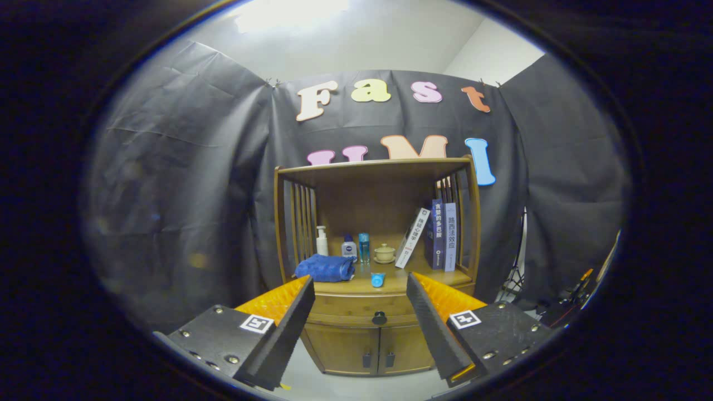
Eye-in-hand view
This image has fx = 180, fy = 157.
the folded blue towel at pixel (326, 268) camera range (inches) = 20.3
more distant: the spot at (479, 146) or the countertop at pixel (398, 281) = spot at (479, 146)
the dark blue bottle at pixel (349, 247) depth (from camera) (inches) = 28.9
distance camera to the drawer at pixel (356, 307) (inches) = 16.9
camera-to-white pump bottle at pixel (321, 241) distance (inches) = 27.7
the wooden cabinet at pixel (374, 335) z-depth (inches) = 16.5
